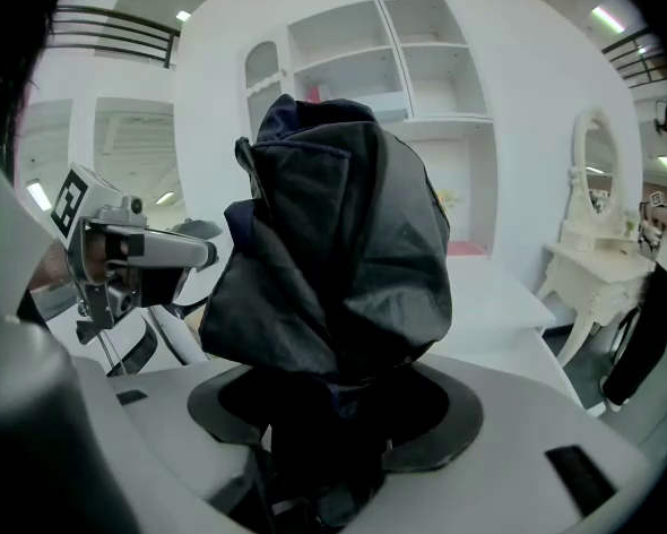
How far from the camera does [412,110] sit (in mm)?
405

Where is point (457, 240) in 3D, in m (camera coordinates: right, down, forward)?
(0.607, -0.127, 0.719)

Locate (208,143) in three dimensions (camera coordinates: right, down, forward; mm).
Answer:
(-876, -848, 868)

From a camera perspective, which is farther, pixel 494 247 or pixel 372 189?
pixel 494 247

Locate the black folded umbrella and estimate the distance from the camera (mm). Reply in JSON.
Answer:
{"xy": [340, 243], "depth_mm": 70}

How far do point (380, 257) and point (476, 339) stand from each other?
0.430m

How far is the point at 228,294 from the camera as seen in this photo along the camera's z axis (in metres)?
0.067

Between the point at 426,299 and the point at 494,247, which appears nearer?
the point at 426,299

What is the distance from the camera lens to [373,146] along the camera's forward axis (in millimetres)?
61

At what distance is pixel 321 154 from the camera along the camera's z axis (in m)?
0.062

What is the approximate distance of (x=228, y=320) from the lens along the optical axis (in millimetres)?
65

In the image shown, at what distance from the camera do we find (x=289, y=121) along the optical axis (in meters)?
0.067

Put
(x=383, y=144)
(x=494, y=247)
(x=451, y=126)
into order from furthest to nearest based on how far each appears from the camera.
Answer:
(x=494, y=247) → (x=451, y=126) → (x=383, y=144)

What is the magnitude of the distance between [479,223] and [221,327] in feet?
2.853

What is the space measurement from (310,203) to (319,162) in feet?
0.058

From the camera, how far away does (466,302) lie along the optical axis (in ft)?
1.194

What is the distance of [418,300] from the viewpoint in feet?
0.235

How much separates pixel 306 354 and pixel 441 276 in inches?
2.76
